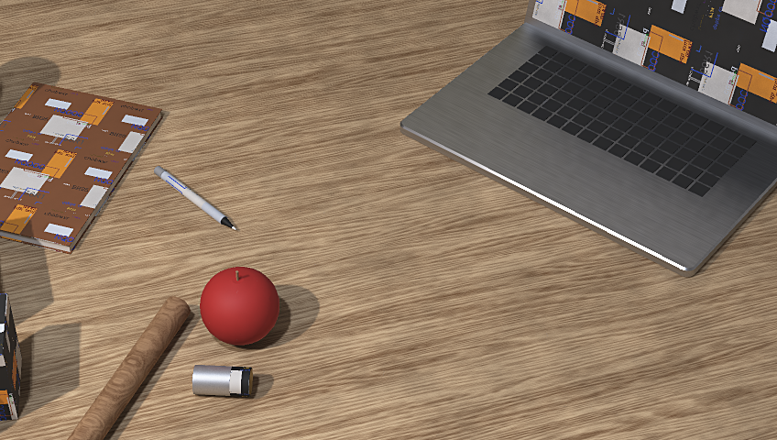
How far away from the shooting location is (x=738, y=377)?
1413 millimetres

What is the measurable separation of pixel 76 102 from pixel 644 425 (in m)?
0.70

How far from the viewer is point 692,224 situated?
1543 millimetres

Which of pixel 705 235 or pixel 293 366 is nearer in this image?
pixel 293 366

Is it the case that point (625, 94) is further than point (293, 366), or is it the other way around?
point (625, 94)

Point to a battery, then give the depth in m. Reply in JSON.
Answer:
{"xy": [222, 380], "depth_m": 1.375}

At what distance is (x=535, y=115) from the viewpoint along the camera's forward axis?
1665mm

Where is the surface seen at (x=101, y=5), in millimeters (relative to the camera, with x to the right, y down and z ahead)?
(-333, -249, 1829)

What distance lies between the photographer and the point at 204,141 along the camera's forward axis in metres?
1.65

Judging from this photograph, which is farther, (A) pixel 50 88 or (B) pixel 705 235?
(A) pixel 50 88

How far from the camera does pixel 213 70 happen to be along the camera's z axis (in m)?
1.74

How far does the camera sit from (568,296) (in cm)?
148.6

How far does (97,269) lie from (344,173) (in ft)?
0.90

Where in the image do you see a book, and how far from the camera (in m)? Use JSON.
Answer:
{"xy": [65, 161], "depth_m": 1.606}

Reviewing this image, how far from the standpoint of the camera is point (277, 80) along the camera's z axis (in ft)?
5.67

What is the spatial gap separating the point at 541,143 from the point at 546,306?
0.734 feet

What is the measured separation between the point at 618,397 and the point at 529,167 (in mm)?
303

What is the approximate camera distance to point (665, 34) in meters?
1.69

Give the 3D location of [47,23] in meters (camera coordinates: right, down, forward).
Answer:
(-0.389, -0.224, 1.802)
